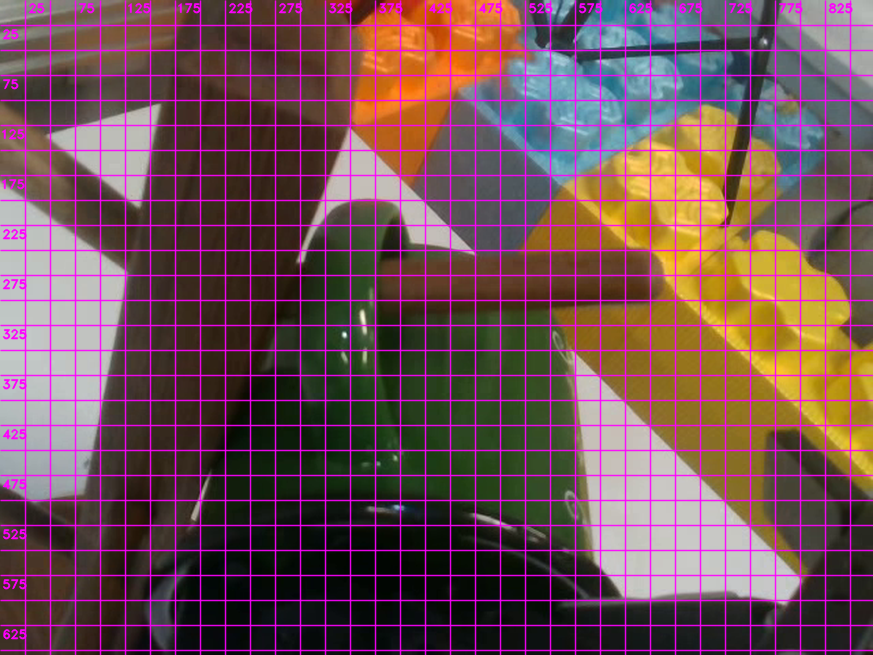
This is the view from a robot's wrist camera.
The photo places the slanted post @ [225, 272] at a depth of 12.0 centimeters.
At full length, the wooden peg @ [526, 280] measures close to 4.4 centimeters.
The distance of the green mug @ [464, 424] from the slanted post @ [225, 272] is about 4.8 centimeters.
